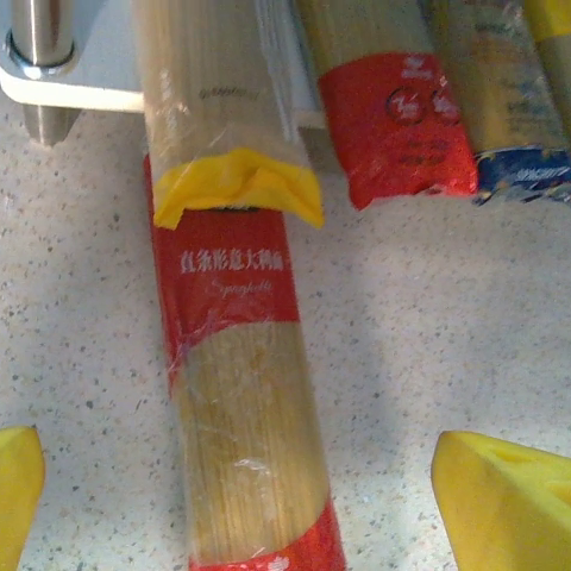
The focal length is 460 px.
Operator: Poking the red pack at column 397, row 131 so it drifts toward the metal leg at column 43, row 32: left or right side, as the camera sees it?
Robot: right
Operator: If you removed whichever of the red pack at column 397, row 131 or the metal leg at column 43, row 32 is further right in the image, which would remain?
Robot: the metal leg
